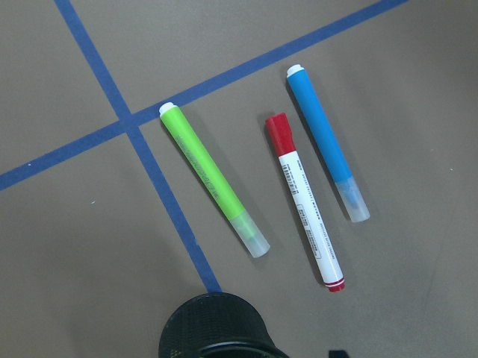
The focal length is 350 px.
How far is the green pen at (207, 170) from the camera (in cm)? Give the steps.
Physical size: about 13.3 cm
Edge pixels: (164, 104), (263, 254)
Size in pixels = sqrt((263 - 164)^2 + (254 - 104)^2) = 180 px
Depth = focal length * physical size / size in pixels = 350 * 13.3 / 180 = 25.9 cm
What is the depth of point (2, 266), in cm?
24.2
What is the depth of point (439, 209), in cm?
29.7
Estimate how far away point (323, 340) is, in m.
0.28
